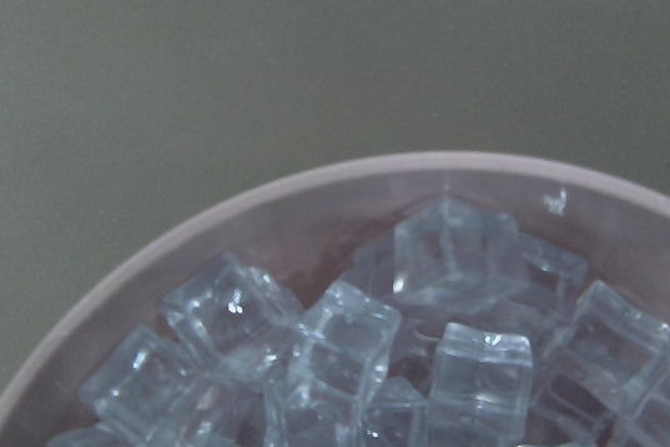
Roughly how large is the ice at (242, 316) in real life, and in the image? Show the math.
Physical size ≈ 2.6 cm
Opposite edges: (192, 355), (281, 287)
Size in pixels = √((281 - 192)² + (355 - 287)²) = 112 px
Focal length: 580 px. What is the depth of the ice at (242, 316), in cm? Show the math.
Depth = focal length · physical size / size in pixels = 580 · 2.6 / 112 = 13.5 cm
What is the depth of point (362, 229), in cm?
14.4
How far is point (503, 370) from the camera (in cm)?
15.6
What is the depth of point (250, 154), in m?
0.213
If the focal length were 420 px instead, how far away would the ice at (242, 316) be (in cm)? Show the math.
Depth = focal length · physical size / size in pixels = 420 · 2.6 / 112 = 9.8 cm
